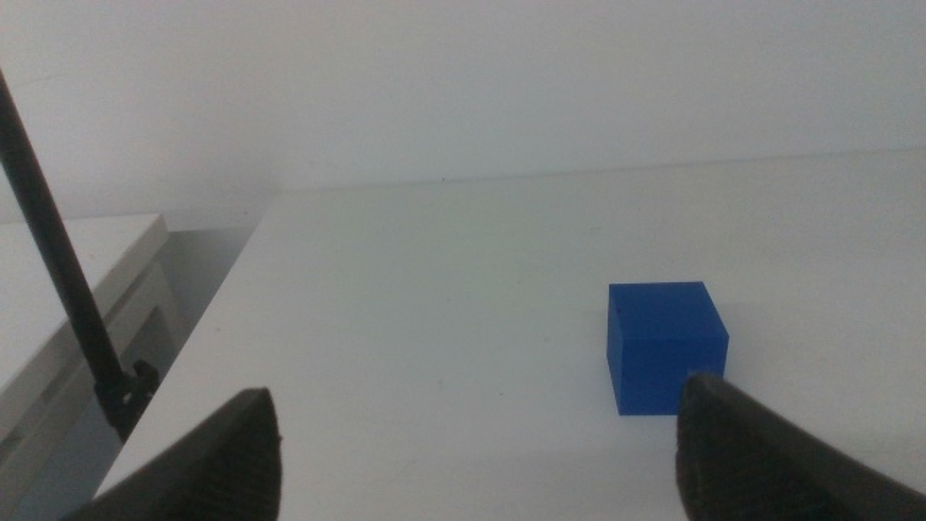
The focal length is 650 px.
black rod in frame: yep
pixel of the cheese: cheese not found
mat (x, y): not visible
